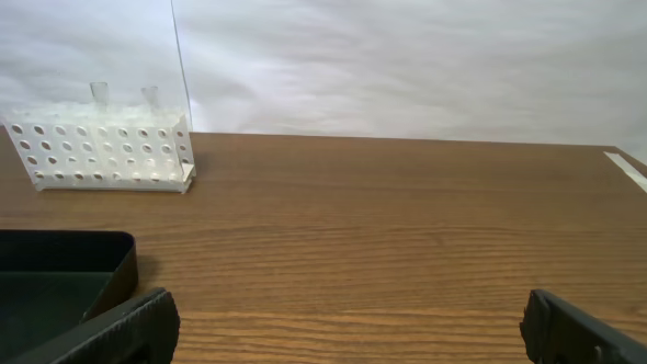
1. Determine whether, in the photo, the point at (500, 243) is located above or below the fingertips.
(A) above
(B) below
A
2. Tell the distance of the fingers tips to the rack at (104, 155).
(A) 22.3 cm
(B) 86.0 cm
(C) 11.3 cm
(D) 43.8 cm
D
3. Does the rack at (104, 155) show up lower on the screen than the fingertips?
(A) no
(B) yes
A
